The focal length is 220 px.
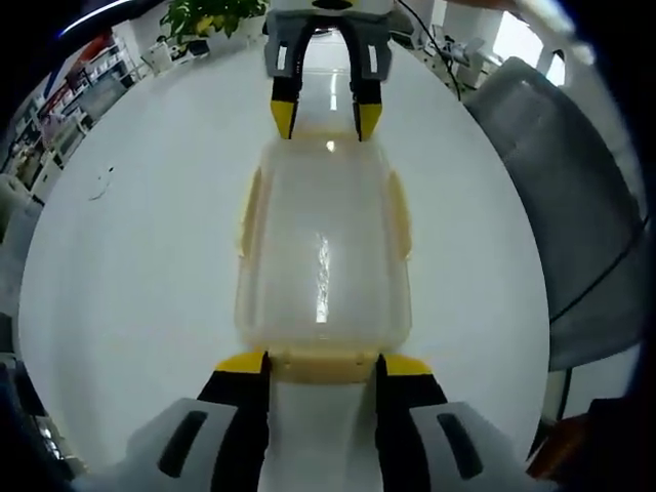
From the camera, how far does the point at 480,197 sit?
0.175m

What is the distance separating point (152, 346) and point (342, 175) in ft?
0.714

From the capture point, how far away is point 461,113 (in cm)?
24.4

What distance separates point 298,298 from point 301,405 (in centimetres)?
7.1

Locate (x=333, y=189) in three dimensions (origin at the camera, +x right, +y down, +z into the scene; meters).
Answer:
(0.007, -0.053, 0.172)

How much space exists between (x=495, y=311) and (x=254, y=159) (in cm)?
25.7

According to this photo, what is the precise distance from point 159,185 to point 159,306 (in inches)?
5.51

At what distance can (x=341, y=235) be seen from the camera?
15.3 centimetres

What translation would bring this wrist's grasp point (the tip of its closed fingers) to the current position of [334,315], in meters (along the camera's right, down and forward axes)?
(0.009, -0.013, 0.005)

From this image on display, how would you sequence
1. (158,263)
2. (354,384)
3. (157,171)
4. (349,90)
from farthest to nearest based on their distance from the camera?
(349,90)
(157,171)
(158,263)
(354,384)

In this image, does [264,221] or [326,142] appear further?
[326,142]

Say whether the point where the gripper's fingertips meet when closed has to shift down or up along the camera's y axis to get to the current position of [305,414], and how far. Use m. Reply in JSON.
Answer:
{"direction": "down", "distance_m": 0.052}

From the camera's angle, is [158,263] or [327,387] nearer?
[327,387]

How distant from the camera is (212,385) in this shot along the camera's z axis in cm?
6.9

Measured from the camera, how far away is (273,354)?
0.368ft

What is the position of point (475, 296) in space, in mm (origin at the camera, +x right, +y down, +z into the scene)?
(118, 34, 138)

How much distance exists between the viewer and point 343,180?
17.6 cm

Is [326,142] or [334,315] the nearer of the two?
[334,315]

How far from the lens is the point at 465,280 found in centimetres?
14.3

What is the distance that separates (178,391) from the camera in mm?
110

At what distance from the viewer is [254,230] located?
156 millimetres

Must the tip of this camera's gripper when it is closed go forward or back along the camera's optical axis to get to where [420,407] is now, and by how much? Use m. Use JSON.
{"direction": "back", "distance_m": 0.066}

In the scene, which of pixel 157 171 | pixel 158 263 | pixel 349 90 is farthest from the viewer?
pixel 349 90

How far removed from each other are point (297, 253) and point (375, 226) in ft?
0.199

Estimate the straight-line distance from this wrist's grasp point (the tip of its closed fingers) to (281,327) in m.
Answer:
0.025

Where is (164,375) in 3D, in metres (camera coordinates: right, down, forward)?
(-0.124, 0.094, 0.113)

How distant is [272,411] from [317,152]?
0.708ft
